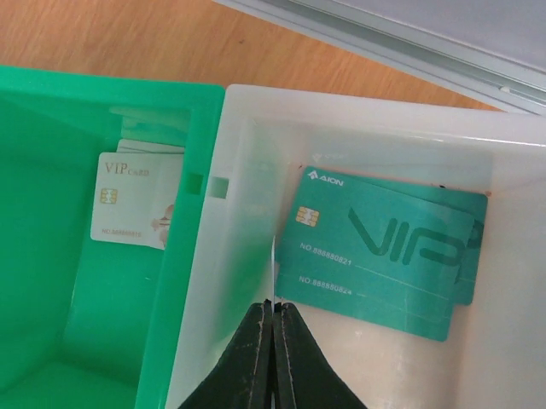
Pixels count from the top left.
Of the two, the spot at (260,256) and the loose card located at (132,200), the farther is the loose card located at (132,200).
From the lens, the spot at (118,317) is about 0.197 meters away.
The distance from the camera to the spot at (20,194) is 0.163 meters.
The distance separating the loose card located at (132,200) and the spot at (118,317) is roughly 0.070 meters.
In this image, the depth of the spot at (123,236) is roughly 0.197 meters.
In this image, the depth of the spot at (23,304) is roughly 0.175 meters.
The range from the camera to the spot at (154,35) is 0.214 meters.
